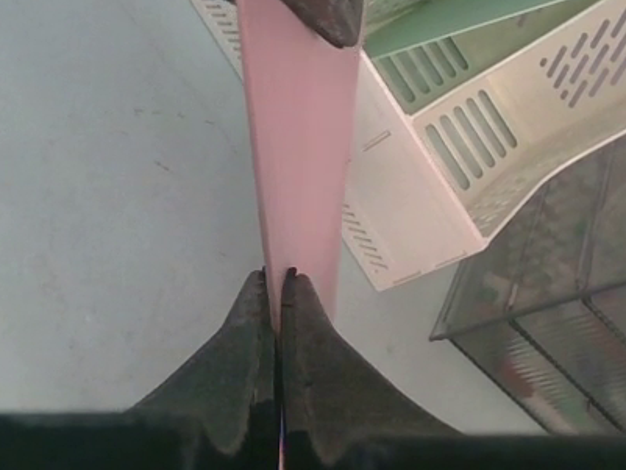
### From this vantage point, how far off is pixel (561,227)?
Approximately 43.9 centimetres.

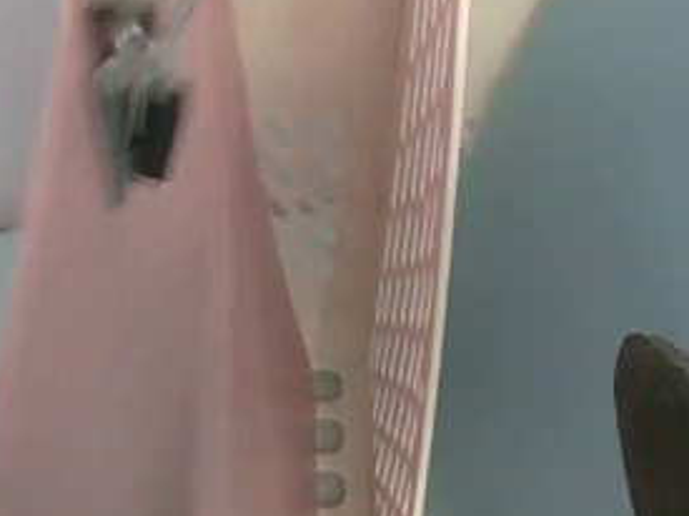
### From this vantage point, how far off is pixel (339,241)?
Approximately 39.7 centimetres.

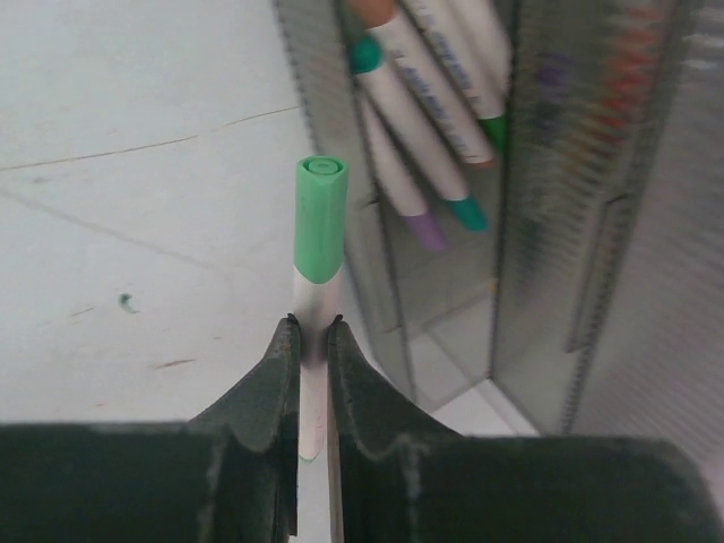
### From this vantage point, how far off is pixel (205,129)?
Approximately 18.0 centimetres.

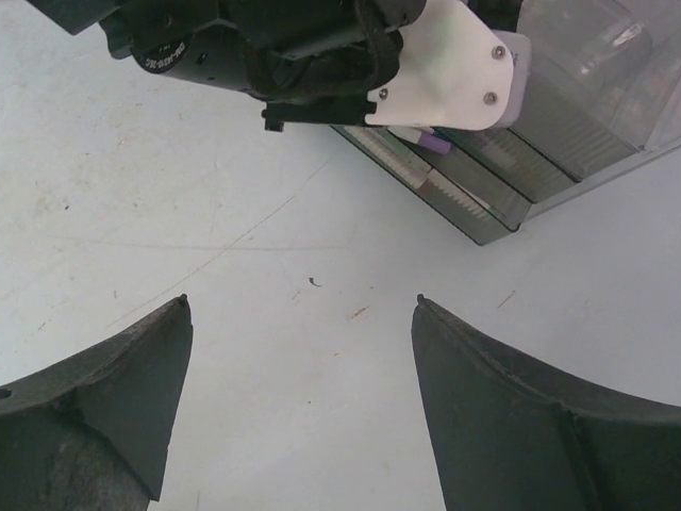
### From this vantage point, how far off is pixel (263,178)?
Approximately 40.2 centimetres.

